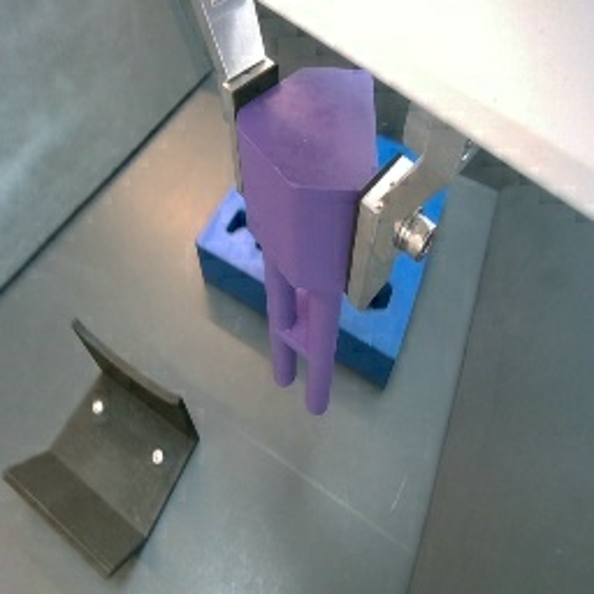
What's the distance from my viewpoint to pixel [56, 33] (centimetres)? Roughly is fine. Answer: 48 cm.
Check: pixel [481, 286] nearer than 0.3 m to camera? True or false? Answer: False.
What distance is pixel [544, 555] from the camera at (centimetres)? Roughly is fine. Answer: 24 cm.
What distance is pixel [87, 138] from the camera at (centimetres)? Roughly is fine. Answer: 49 cm.
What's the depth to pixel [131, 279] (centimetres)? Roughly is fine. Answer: 43 cm.
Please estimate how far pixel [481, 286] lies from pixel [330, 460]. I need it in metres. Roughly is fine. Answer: 0.24 m.
